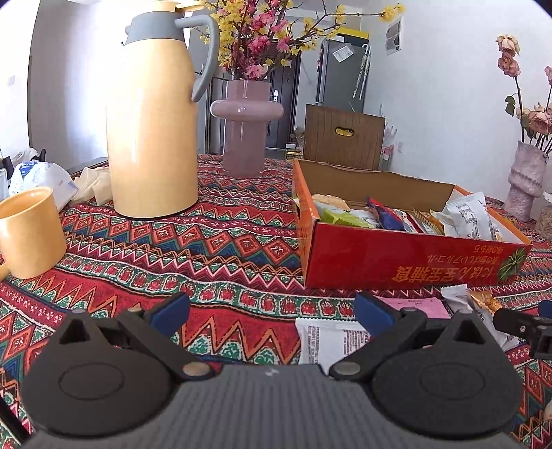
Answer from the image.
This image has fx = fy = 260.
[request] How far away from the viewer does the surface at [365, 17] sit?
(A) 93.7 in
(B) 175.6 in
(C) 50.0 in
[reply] A
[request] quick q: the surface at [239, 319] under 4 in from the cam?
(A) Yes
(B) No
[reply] B
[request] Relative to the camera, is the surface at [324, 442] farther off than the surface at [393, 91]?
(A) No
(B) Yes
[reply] A
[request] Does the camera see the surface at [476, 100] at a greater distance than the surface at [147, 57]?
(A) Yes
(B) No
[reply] A
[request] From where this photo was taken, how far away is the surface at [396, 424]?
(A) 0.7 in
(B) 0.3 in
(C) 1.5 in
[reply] C
